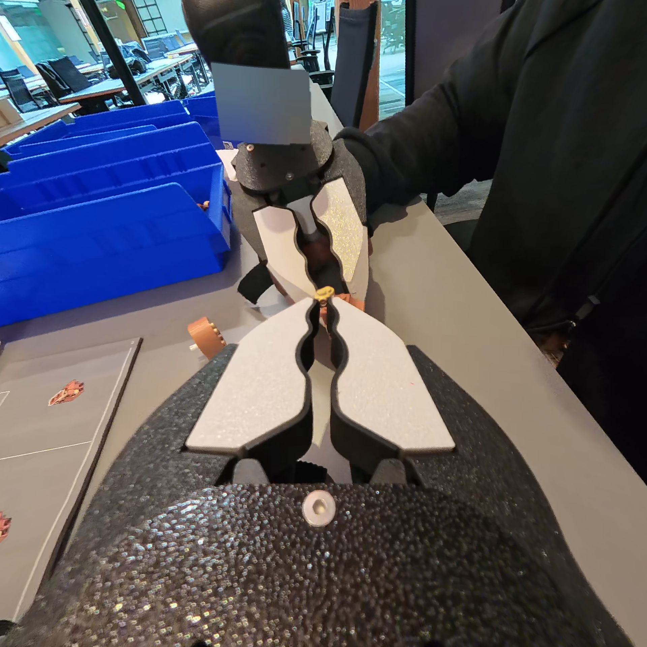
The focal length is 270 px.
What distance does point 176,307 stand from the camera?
0.917 ft

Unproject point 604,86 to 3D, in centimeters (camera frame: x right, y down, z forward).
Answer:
(19.5, -16.4, 18.8)

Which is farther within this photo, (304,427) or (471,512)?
(304,427)

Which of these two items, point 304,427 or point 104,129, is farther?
point 104,129

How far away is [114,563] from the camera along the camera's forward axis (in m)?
0.04

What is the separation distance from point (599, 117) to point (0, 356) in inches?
21.48

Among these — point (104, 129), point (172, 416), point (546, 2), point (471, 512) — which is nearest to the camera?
point (471, 512)

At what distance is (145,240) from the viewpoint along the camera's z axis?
0.841 feet

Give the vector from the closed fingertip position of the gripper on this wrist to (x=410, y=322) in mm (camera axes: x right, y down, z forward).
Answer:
(74, 10, 85)

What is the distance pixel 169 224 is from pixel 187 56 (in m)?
6.11

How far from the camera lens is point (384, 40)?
3.59 meters

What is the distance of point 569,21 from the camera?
8.37 inches

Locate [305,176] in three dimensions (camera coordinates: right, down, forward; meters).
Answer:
(-0.012, -0.102, 0.187)

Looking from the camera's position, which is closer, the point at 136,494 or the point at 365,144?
the point at 136,494

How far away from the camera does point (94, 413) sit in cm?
20.6

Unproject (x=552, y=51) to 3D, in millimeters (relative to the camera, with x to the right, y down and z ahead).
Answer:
(189, -224, 224)

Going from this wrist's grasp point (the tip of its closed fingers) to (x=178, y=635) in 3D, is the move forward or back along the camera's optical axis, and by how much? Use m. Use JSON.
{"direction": "back", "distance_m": 0.107}

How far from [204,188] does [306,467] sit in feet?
1.35

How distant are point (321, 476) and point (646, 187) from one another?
26.6 centimetres

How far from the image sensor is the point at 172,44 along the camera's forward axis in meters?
4.77

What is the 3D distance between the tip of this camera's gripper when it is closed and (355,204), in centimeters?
8.2

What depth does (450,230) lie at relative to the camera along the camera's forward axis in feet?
1.57

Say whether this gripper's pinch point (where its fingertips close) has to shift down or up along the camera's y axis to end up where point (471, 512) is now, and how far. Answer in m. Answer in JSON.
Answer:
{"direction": "down", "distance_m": 0.045}

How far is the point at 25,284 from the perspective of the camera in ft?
0.86

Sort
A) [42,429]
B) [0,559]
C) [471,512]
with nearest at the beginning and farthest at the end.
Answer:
[471,512]
[0,559]
[42,429]

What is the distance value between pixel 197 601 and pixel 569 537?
17.7 cm
